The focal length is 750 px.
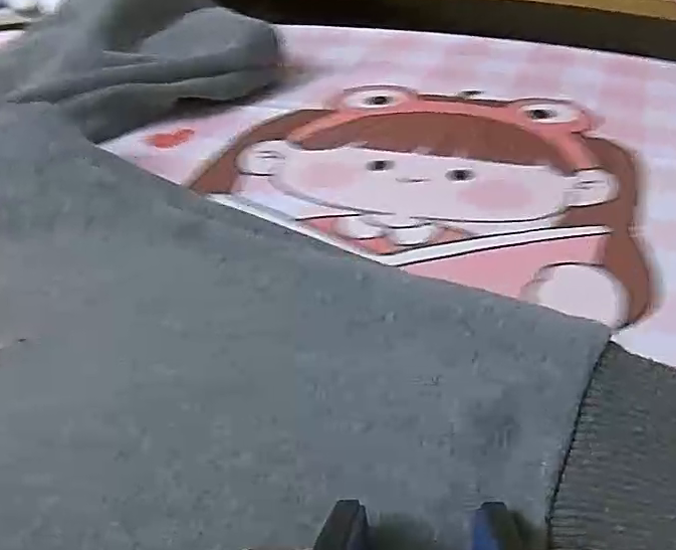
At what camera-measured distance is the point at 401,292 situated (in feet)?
0.654

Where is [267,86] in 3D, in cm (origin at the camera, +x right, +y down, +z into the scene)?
(-4.2, -11.1, 43.3)

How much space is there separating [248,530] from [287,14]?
0.536 m

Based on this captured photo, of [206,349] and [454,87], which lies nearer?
[206,349]

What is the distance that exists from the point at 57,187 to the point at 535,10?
0.368 m

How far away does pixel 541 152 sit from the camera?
337mm

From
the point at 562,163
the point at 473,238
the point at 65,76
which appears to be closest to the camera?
the point at 473,238

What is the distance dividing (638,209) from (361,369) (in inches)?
6.55

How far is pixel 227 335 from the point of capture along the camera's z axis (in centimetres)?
20.0

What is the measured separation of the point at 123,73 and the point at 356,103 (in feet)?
0.428

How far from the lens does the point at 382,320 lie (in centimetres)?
19.3

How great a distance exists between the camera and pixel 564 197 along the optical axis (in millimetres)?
299

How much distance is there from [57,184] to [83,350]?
0.409 feet

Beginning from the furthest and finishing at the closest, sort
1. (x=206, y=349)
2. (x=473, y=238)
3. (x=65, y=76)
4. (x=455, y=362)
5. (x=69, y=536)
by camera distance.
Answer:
(x=65, y=76)
(x=473, y=238)
(x=206, y=349)
(x=455, y=362)
(x=69, y=536)

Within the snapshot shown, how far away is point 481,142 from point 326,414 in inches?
8.38

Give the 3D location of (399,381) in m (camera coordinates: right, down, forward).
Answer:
(0.014, 0.025, 0.175)

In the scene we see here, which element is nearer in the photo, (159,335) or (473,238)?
(159,335)

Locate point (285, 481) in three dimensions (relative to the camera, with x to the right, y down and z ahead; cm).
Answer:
(-1.2, 4.4, 15.8)

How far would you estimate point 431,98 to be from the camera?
1.315 feet

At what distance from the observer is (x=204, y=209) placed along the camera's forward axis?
27.6cm

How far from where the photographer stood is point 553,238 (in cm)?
27.2

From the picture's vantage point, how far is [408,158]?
1.104 ft

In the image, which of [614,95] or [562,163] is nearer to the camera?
[562,163]
